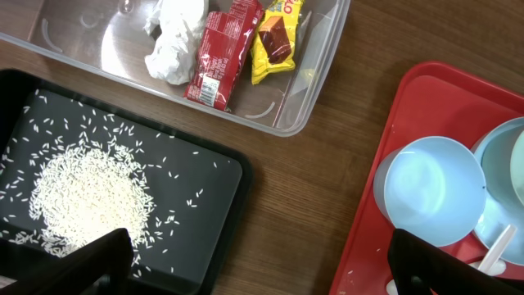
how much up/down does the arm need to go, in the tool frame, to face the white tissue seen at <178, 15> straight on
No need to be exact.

up by 3 inches

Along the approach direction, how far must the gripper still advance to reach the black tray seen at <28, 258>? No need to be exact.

5 inches

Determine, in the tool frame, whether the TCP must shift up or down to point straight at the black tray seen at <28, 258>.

down

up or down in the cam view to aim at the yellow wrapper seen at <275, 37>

up

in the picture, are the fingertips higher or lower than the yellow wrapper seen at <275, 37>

lower

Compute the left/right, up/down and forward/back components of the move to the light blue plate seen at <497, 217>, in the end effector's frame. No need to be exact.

right by 12 inches, down by 6 inches, forward by 8 inches

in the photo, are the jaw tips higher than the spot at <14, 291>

yes

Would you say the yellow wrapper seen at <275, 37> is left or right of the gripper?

right

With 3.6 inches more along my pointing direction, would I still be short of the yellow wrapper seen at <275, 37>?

yes

